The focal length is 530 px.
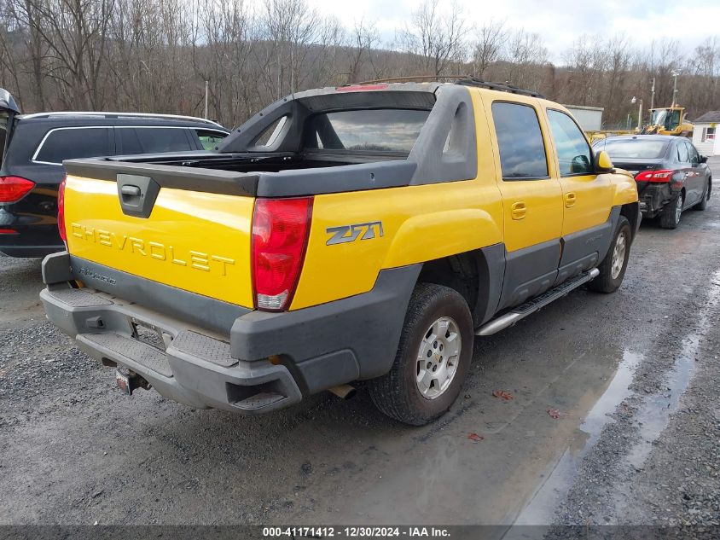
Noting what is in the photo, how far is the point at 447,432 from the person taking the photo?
127 inches

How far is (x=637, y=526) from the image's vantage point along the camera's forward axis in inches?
97.2

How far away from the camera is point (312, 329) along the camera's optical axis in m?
2.41

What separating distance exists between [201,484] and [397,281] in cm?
147

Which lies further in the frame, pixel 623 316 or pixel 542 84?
pixel 542 84

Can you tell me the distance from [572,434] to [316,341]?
181 centimetres

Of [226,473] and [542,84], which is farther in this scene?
[542,84]

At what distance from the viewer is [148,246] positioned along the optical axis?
276 cm

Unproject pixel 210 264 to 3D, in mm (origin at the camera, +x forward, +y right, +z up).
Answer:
(2465, -694, 24)

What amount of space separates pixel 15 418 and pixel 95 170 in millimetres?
1700

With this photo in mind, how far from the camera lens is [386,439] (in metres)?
3.17

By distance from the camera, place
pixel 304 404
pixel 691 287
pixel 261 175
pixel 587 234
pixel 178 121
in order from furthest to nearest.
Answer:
pixel 178 121 > pixel 691 287 > pixel 587 234 > pixel 304 404 > pixel 261 175

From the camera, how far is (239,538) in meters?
2.39

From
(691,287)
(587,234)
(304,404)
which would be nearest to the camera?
(304,404)

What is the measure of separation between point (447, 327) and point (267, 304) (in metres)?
1.36

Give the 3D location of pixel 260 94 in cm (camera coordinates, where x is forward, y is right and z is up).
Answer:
(2800, -524, 926)

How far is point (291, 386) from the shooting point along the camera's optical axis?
2389 mm

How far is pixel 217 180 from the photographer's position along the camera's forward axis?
7.71 feet

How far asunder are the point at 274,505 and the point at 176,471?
2.09 feet

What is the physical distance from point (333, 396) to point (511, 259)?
5.11 ft

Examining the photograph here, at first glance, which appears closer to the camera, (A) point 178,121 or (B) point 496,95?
(B) point 496,95

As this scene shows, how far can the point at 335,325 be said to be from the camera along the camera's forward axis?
8.19 feet

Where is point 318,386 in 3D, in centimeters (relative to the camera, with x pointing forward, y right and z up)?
(252, -20, -55)
